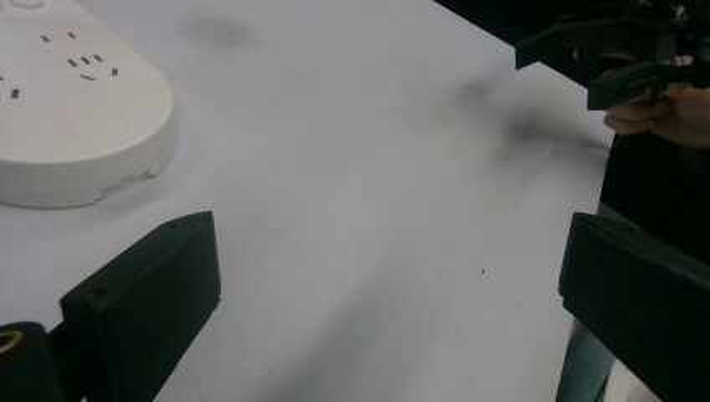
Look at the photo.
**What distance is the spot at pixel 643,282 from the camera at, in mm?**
69 millimetres

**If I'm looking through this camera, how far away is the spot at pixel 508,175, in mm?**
308 millimetres

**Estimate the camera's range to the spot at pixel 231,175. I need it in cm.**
21.5 centimetres

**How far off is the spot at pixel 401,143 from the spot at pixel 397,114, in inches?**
1.5 inches

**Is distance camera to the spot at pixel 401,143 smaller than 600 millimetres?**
Yes

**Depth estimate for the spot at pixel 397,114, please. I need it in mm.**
314 millimetres

